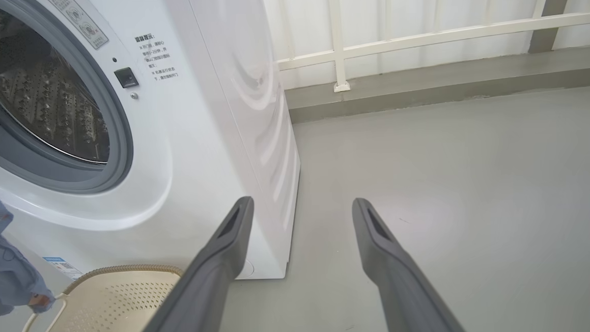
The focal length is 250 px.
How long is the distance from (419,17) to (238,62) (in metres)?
0.909

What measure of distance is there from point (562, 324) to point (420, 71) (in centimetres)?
100.7

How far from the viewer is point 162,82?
0.907 ft

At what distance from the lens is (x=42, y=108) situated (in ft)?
1.518

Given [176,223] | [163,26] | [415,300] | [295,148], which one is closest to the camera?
[415,300]

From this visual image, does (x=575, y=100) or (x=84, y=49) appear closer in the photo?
(x=84, y=49)

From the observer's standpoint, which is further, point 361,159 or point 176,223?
point 361,159

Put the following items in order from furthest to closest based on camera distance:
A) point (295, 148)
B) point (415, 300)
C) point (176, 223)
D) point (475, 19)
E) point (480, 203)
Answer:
point (475, 19)
point (295, 148)
point (480, 203)
point (176, 223)
point (415, 300)

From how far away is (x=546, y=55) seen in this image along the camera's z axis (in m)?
0.979

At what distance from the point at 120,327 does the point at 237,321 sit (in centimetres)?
26.4

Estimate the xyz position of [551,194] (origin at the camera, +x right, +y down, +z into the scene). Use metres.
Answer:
(0.596, 0.067, 0.566)

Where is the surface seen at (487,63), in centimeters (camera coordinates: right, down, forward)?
(81.3, -43.3, 104.0)

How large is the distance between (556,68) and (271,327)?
1.270 meters

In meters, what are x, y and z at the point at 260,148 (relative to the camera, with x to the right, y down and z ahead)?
(-0.061, -0.031, 0.453)

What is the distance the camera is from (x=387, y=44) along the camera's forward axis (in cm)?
100.0

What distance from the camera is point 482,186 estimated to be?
2.074ft

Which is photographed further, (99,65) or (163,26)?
(99,65)

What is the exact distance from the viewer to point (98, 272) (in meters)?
0.491

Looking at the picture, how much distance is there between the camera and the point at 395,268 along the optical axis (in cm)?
7.5

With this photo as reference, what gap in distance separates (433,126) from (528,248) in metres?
0.505

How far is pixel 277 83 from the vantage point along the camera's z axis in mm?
639

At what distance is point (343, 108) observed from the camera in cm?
104.8

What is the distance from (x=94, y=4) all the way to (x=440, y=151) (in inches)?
33.12
